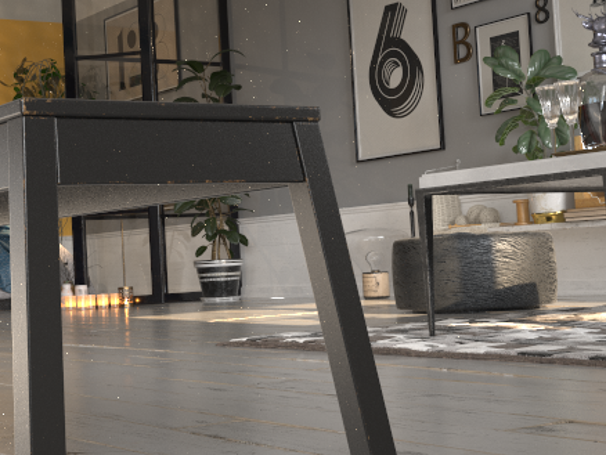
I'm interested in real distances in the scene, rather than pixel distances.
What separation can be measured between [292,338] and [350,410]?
2.44 meters

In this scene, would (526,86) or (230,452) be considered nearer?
(230,452)

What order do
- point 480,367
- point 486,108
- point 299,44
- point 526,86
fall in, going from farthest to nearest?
point 299,44, point 486,108, point 526,86, point 480,367

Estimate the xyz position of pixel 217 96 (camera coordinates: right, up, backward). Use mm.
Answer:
(-649, 1002, -9291)

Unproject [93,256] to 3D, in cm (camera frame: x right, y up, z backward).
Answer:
(-147, -20, -849)

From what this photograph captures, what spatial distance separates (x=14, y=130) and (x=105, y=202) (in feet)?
2.10

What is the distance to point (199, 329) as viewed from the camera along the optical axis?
508 cm

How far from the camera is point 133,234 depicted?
27.7 feet

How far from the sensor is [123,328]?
5465 mm

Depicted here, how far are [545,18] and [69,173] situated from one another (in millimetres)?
5917

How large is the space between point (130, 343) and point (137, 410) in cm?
201

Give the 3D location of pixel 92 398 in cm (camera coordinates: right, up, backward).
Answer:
(-45, -37, -259)

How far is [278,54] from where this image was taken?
8.86 meters

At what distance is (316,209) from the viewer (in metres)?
1.44

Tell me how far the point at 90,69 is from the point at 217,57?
46.2 inches

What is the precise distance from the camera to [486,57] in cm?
662

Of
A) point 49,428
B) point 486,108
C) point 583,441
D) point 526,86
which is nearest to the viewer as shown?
point 49,428

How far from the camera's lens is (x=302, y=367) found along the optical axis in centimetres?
314

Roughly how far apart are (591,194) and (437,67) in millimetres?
1521

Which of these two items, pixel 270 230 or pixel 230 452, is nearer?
pixel 230 452

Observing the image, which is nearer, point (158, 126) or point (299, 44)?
point (158, 126)

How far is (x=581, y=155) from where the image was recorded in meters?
3.25

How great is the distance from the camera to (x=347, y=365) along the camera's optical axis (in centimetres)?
142
